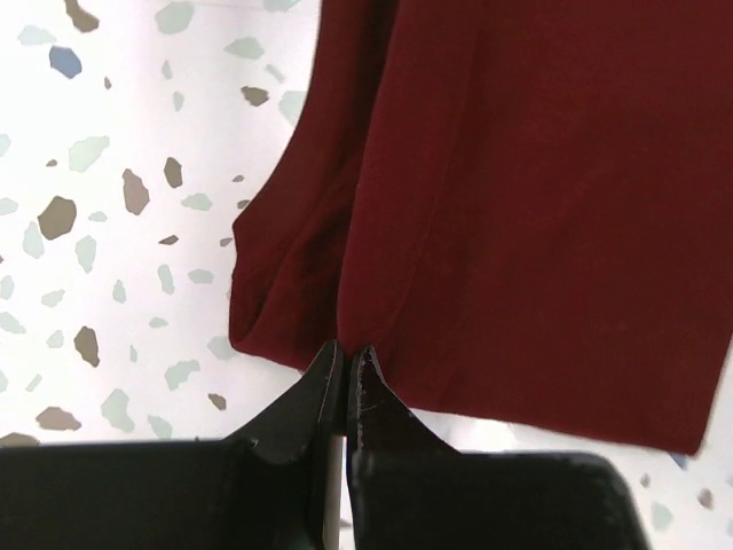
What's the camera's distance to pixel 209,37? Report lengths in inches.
8.0in
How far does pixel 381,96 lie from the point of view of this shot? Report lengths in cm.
17.4cm
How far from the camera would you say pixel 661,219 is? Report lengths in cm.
20.5cm
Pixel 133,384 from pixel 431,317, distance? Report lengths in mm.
147mm
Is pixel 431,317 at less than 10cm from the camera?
no
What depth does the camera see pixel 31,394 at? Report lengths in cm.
21.3cm
